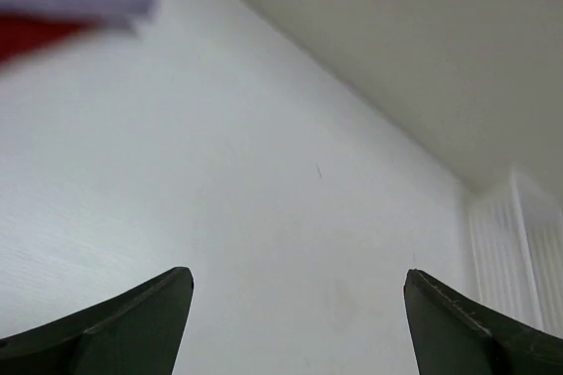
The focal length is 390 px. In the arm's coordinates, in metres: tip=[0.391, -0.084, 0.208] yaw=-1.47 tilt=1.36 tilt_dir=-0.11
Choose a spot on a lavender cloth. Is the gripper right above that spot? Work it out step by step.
Lavender cloth: pixel (67, 9)
Going straight down, the gripper lands at: (119, 331)
Error right in the image ≈ -0.089 m
Error up in the image ≈ 0.233 m
Image right, in the arm's axes = (cos(yaw), sin(yaw)) = (cos(-1.47), sin(-1.47)) = (0.101, -0.995)
Image up, in the arm's axes = (-sin(yaw), cos(yaw)) = (0.995, 0.101)
Move = error right * image right + error up * image up = -0.089 * (0.101, -0.995) + 0.233 * (0.995, 0.101) = (0.223, 0.112) m
New position = tip + move = (0.391, -0.084) + (0.223, 0.112) = (0.614, 0.028) m
Length of the move = sqrt(0.223^2 + 0.112^2) = 0.250 m
Lined up (within 0.02 m)? 0.250 >= 0.02, so no
